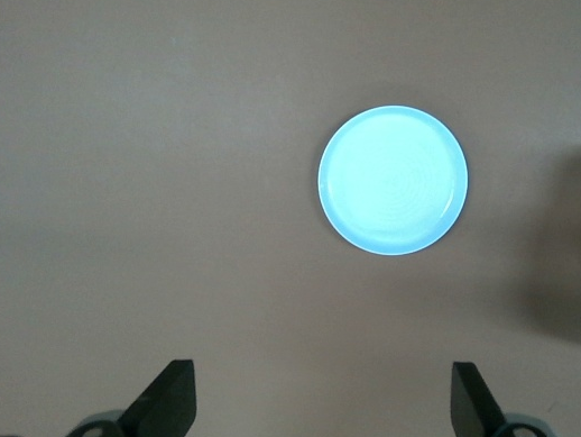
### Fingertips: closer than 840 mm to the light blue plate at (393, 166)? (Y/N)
Y

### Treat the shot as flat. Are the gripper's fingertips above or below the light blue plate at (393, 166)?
below

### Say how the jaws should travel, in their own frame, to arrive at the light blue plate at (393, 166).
64 mm to the right, 97 mm up, 399 mm forward

